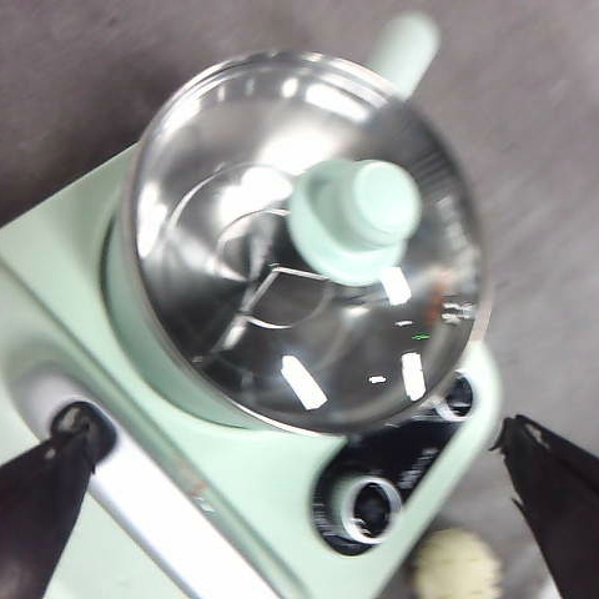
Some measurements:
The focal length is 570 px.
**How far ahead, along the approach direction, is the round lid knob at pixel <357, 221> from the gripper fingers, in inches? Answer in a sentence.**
The remaining forward travel before the fingers are even with the round lid knob at pixel <357, 221> is 3.1 inches.

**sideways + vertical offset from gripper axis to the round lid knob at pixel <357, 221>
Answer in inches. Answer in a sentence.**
The alignment correction needed for the round lid knob at pixel <357, 221> in the gripper's own frame is 0.7 inches right and 1.2 inches up.

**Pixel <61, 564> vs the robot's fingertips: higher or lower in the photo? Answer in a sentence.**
In the photo, pixel <61, 564> appears lower than the robot's fingertips.

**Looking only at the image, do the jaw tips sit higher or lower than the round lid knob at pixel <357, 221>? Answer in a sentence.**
The jaw tips are lower in the image.

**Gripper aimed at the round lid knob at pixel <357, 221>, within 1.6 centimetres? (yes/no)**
No

